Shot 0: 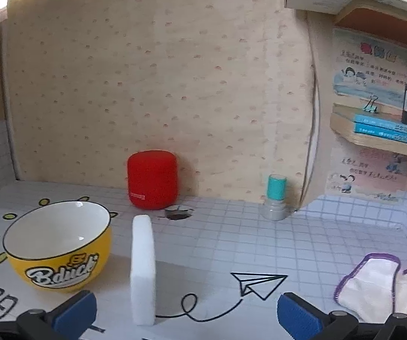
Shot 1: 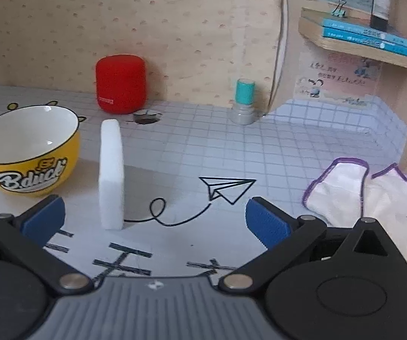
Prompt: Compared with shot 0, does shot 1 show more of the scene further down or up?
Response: down

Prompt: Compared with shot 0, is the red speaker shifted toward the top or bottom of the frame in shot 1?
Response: top

